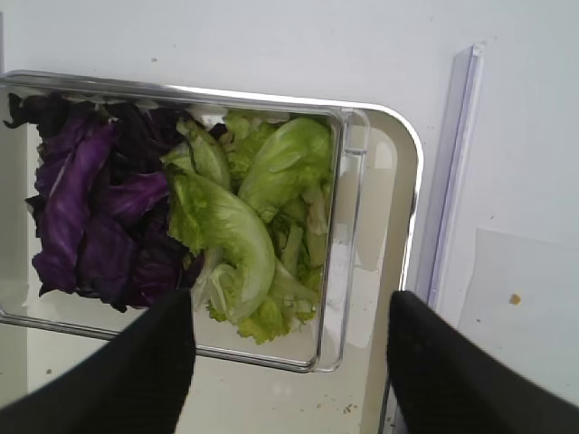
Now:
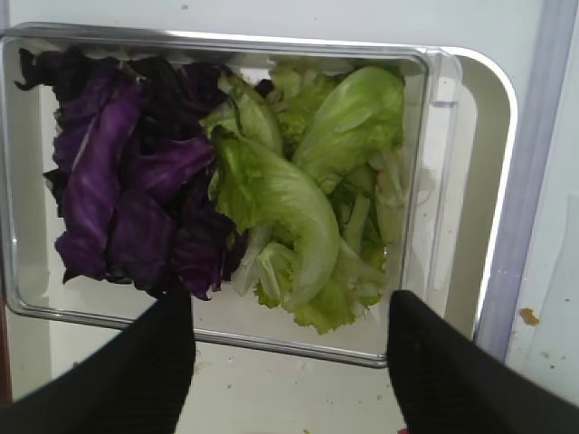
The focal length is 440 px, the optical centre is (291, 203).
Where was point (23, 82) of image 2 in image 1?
[11, 121]
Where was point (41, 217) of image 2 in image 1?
[22, 237]
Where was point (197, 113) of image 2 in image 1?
[161, 150]
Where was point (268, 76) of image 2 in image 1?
[221, 121]
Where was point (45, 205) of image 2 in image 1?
[26, 227]
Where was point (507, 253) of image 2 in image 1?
[426, 277]
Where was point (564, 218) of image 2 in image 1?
[472, 248]
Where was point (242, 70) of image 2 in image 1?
[200, 114]
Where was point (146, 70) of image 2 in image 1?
[117, 113]
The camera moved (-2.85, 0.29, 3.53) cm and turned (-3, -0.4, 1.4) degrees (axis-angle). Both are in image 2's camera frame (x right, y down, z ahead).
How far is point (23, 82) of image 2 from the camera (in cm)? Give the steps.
Same point in image 1: (11, 121)
Lens distortion: small
Corrected for the turn = (11, 121) rotated by (3, 0.4, -1.4) degrees = (10, 104)
Shift in y = 104 - 82 = 22 px
Pixels from centre = 104 - 203 = -99 px
Depth = (focal length * move down - pixels from centre * move ahead) / shift = (440 * 0.29 - (-99) * 3.53) / 22 = (127.6 - (-349.47)) / 22 = 477.07 / 22 = 21.7 cm
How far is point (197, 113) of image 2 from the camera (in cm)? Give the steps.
Same point in image 1: (161, 150)
Lens distortion: small
Corrected for the turn = (161, 150) rotated by (3, 0.4, -1.4) degrees = (162, 130)
Shift in x = 162 - 197 = -35 px
Pixels from centre = 162 - 291 = -129 px
Depth = (focal length * move right - pixels from centre * move ahead) / shift = (440 * (-2.85) - (-129) * 3.53) / (-35) = (-1254 - (-455.37)) / (-35) = -798.63 / (-35) = 22.8 cm
